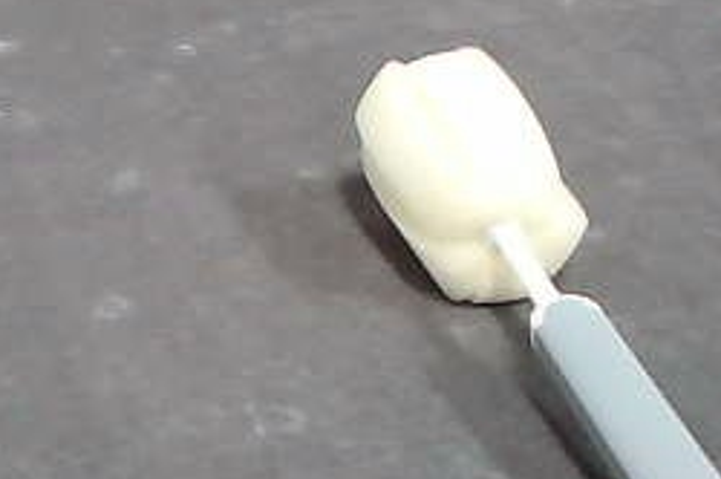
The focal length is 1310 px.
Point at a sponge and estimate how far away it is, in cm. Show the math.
Position in the image: (459, 165)
Edges: (396, 220), (540, 124)
Apparent size = sqrt((540 - 396)^2 + (220 - 124)^2) = 173 px
Actual size: about 5.1 cm
Depth = focal length * actual size / apparent size = 1310 * 5.1 / 173 = 38.6 cm
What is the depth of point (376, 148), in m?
0.404
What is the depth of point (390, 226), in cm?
43.5
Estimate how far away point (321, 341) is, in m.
0.378
